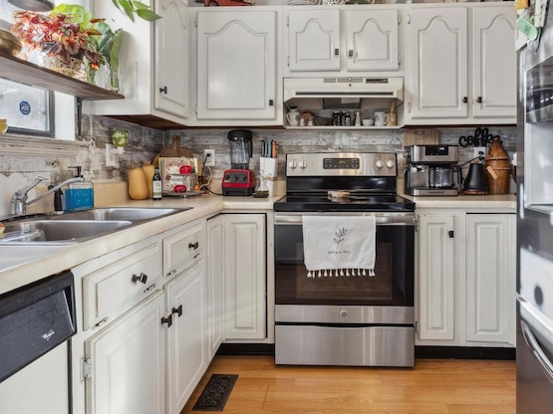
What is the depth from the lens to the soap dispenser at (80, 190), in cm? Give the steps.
Edge pixels: (78, 167), (78, 211)
Physical span across the line of sight ≈ 20.4 cm
Span in pixels = 211 − 167 = 44 px
Focal length ≈ 420 px
Depth = focal length × physical span ÷ span in pixels = 420 × 20.4 ÷ 44 = 194.7 cm
